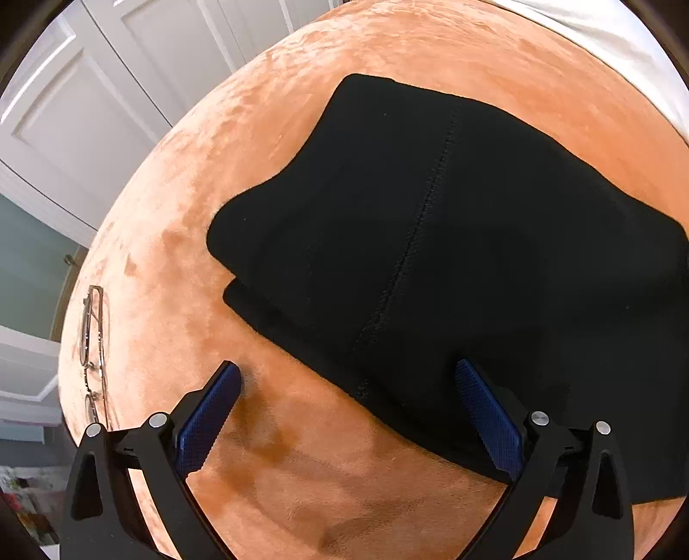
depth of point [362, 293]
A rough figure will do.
116 mm
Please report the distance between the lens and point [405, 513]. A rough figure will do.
85 mm
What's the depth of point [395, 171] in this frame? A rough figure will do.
132 mm
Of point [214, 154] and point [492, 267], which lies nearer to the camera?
point [492, 267]
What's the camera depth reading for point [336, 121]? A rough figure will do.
148 mm
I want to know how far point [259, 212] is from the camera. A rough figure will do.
132 mm
